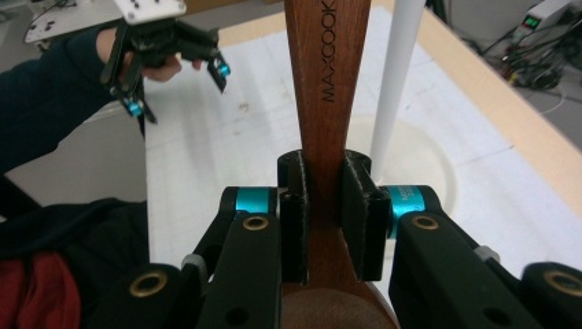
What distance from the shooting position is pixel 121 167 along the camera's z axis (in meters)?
1.332

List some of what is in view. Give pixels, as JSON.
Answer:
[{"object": "handle", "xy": [328, 82]}]

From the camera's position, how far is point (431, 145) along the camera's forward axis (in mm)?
410

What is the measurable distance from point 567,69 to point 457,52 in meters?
1.236

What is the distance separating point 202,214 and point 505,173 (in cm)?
40.4

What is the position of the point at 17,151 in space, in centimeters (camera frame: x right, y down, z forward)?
(-42.3, -1.9, 45.8)

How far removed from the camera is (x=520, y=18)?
1.534 metres

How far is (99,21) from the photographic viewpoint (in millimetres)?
1831

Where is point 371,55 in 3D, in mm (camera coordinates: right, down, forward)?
(145, -196, 538)

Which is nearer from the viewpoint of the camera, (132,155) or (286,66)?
(286,66)

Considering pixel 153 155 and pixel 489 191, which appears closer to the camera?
pixel 489 191

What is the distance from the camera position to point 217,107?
1.676 feet

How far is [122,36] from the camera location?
35.2 cm

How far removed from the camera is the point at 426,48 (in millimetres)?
543

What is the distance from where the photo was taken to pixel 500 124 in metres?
0.434

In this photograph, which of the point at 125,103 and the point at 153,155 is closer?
the point at 125,103

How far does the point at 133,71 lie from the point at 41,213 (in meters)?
0.356

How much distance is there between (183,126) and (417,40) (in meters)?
0.455
